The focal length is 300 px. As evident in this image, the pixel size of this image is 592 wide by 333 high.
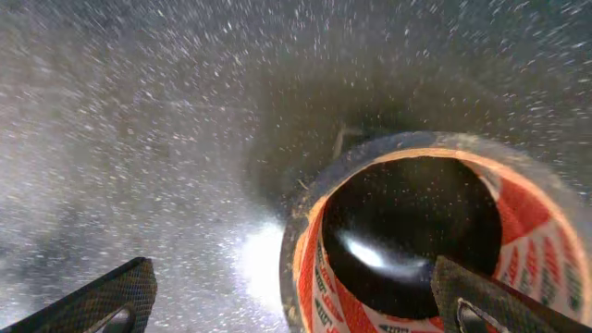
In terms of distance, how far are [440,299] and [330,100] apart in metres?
0.091

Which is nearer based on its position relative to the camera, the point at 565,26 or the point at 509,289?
the point at 509,289

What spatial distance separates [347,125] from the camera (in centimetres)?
14.0

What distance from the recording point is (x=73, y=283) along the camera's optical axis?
19.6 cm

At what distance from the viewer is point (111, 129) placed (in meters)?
0.175

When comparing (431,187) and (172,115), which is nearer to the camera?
(431,187)

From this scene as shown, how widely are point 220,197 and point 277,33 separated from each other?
8.7 cm

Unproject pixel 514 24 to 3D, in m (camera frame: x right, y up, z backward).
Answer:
(0.088, 0.058, -0.119)

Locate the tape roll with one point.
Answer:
(523, 217)

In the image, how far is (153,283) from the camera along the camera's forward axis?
0.317ft

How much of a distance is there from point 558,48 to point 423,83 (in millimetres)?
50

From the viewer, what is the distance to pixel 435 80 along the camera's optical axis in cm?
12.9

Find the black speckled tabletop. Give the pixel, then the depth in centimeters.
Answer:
(139, 139), 17.1 centimeters

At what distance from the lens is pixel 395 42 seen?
0.131 metres

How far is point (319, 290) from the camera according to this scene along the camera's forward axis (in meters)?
0.124

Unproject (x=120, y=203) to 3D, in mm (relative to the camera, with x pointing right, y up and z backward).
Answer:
(-103, -21, -179)

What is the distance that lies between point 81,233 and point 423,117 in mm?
208

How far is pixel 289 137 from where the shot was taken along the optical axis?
5.84 inches

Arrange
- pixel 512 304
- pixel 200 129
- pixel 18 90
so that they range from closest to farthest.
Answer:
pixel 512 304, pixel 200 129, pixel 18 90
